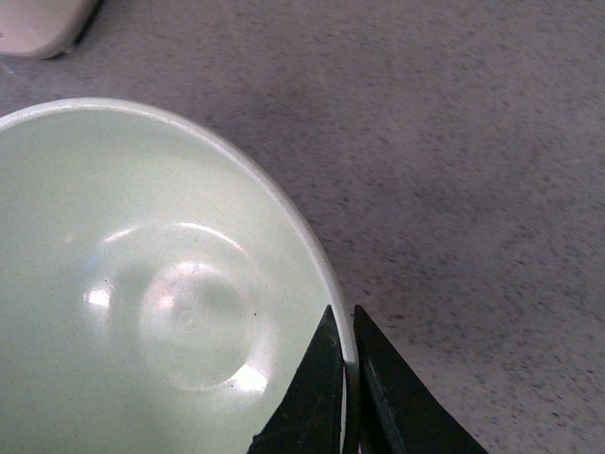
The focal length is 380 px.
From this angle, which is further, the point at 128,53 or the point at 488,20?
the point at 128,53

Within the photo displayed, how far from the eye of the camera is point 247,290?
0.461ft

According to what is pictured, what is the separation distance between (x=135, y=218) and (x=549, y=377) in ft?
0.760

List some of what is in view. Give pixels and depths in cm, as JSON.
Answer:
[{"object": "green bowl", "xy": [143, 283], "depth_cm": 14.8}]

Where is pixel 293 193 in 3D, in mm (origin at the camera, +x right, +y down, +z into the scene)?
(-7, -28, 275)

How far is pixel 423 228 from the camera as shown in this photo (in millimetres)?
247

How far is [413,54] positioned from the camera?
280mm

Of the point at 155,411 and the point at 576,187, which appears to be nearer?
the point at 155,411

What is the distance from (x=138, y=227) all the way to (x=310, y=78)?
8.09 inches

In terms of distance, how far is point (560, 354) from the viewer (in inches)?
8.36

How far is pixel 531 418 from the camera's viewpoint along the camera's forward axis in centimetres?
20.8

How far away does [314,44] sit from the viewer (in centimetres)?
30.3

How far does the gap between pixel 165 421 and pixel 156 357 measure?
0.080 ft

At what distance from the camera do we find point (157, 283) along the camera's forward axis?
147mm

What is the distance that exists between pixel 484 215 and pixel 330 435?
0.217 meters

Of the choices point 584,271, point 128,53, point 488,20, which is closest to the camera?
point 584,271

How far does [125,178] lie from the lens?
12.8cm

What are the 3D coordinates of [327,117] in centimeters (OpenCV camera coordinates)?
(1.8, -8.6, 28.4)
